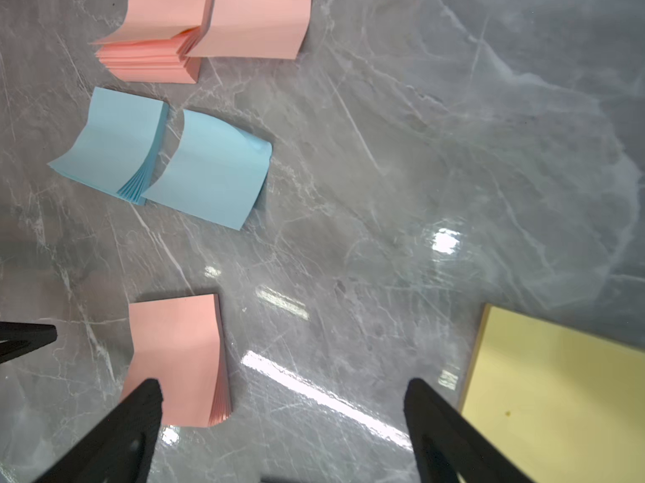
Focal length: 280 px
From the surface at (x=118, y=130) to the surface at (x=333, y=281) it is 8.0 inches.
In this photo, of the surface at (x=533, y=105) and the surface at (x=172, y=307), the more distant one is the surface at (x=172, y=307).
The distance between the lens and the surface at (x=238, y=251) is 7.5 inches.
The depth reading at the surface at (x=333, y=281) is 6.9 inches.
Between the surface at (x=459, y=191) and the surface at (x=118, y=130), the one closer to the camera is the surface at (x=459, y=191).
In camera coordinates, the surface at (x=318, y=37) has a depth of 7.1 inches.
